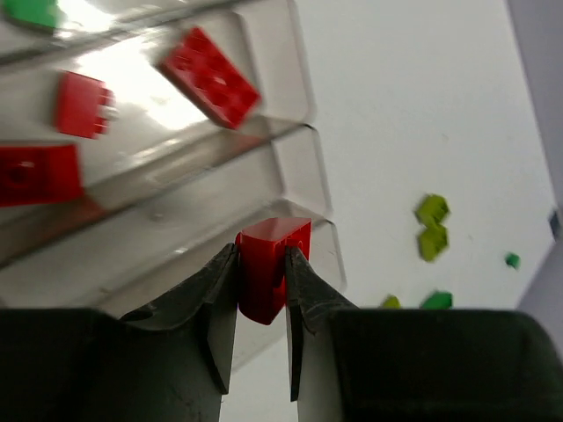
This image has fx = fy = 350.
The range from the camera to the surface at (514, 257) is 66.0 cm.
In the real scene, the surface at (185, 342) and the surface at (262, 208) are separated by 24.5 cm, point to point.
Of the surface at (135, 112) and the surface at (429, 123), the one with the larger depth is the surface at (429, 123).
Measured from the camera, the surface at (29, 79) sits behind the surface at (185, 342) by 12.7 cm.
